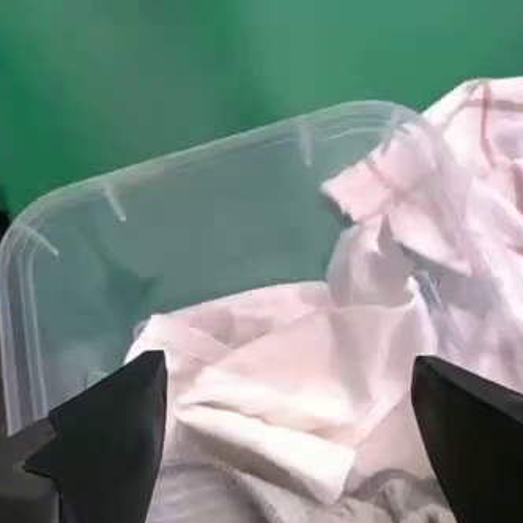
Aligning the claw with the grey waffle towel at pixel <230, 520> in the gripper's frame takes 1.5 centimetres to the left and 9.9 centimetres down.
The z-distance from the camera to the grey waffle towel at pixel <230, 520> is 19.7 centimetres.
